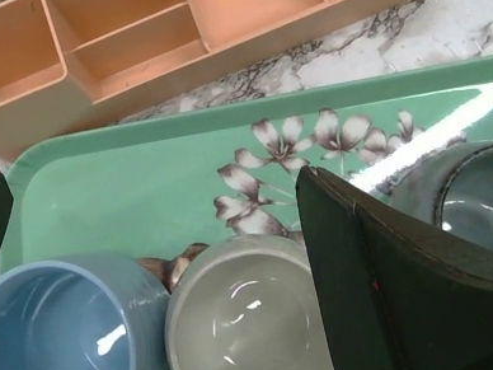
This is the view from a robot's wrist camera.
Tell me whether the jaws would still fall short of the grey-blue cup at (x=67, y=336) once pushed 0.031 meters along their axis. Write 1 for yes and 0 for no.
0
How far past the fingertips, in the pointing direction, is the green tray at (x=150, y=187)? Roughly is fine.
10 centimeters.
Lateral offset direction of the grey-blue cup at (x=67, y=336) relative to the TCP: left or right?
Left.
